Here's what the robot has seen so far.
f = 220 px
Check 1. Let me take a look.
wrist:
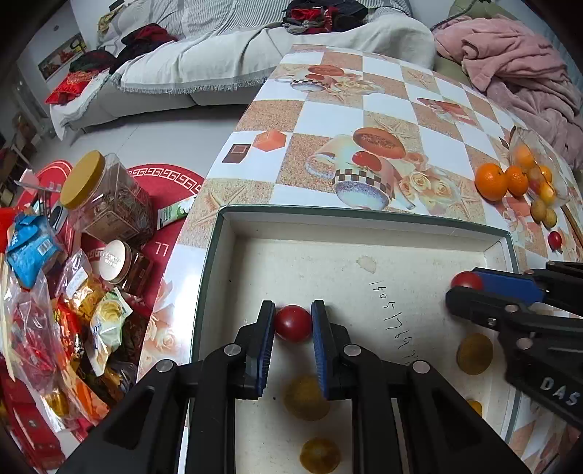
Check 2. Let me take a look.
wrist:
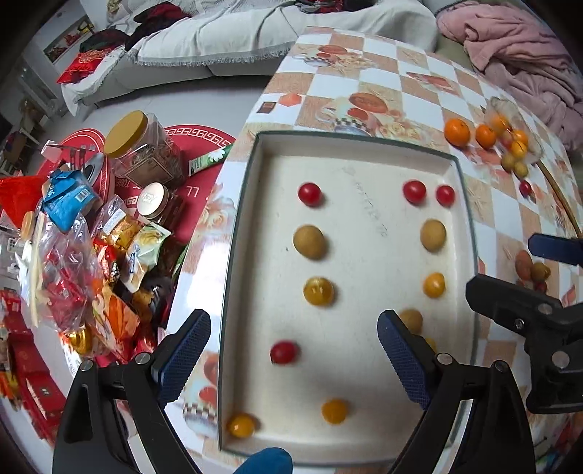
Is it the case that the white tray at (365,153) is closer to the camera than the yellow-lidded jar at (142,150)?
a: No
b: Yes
b: Yes
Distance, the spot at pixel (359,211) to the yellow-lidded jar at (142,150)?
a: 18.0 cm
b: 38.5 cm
b: 38.5 cm
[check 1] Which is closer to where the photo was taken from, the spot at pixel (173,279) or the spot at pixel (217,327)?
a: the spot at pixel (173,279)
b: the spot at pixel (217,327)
b: the spot at pixel (217,327)
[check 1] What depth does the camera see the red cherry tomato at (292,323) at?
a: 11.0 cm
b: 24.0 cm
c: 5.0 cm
a: 11.0 cm
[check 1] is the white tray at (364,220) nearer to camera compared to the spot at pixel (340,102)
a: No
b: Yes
b: Yes
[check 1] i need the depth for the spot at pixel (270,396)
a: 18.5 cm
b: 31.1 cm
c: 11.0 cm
c: 11.0 cm
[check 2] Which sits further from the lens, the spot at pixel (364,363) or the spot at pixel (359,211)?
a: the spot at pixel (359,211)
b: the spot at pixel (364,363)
a: the spot at pixel (359,211)
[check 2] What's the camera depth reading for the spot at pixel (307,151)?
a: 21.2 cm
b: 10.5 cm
a: 21.2 cm
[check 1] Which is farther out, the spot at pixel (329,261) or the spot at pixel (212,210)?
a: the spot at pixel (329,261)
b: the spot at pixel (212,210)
b: the spot at pixel (212,210)
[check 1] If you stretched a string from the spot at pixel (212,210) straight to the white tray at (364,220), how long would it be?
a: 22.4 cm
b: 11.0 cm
b: 11.0 cm
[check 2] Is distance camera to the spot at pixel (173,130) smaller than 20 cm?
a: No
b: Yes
a: No
